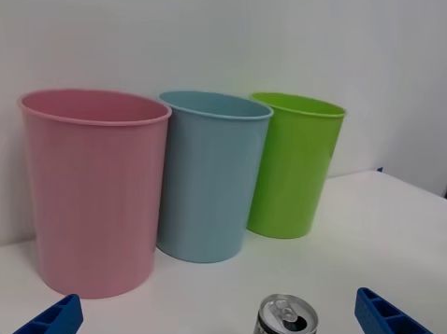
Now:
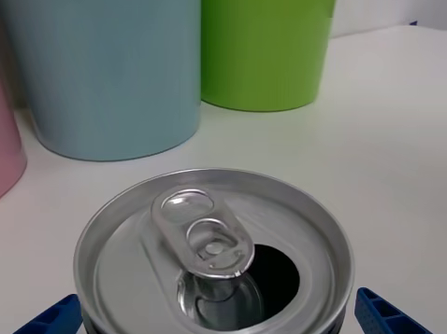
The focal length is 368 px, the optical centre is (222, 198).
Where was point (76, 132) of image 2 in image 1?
[184, 245]
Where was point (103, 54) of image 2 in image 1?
[210, 213]
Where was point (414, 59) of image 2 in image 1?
[375, 203]
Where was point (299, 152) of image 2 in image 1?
[299, 268]
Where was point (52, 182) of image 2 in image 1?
[170, 271]
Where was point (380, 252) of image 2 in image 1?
[336, 327]
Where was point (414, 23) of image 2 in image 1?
[380, 170]
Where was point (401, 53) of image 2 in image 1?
[367, 198]
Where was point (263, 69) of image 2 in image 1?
[281, 215]
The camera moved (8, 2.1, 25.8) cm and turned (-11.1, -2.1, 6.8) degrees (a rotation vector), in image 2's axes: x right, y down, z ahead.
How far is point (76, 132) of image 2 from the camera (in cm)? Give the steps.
Same point in image 1: (184, 245)
Lens distortion: small
Corrected for the turn = (184, 245) rotated by (11.1, 2.1, -6.8) degrees = (199, 177)
Parallax in x = 199 - 76 = 123 px
Pixels from centre = 199 - 222 = -23 px
Depth = (focal length × move right - pixels from centre × move ahead) / parallax = (368 × 8 - (-23) × 25.8) / 123 = (2944 - (-593.4)) / 123 = 3537.4 / 123 = 28.8 cm
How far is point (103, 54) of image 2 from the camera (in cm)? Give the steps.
Same point in image 1: (210, 213)
Lens distortion: small
Corrected for the turn = (210, 213) rotated by (11.1, 2.1, -6.8) degrees = (221, 142)
Parallax in x = 221 - 103 = 118 px
Pixels from centre = 221 - 222 = -1 px
Depth = (focal length × move right - pixels from centre × move ahead) / parallax = (368 × 8 - (-1) × 25.8) / 118 = (2944 - (-25.8)) / 118 = 2969.8 / 118 = 25.2 cm
